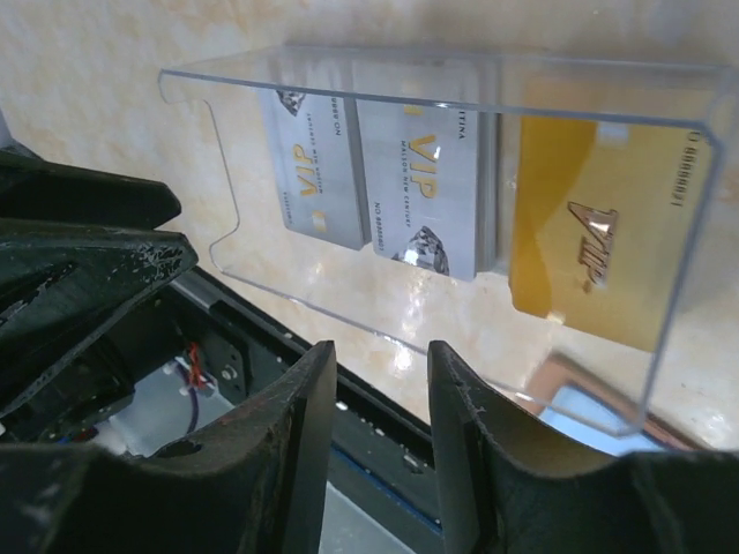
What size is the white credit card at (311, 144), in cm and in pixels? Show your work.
Real size ≈ 7.1 cm
Edge pixels: (306, 93), (321, 238)
Size in pixels = √((321 − 306)² + (238 − 93)²) = 146 px
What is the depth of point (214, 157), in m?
0.31
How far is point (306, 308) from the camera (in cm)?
33.4
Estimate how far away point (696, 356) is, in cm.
18.9
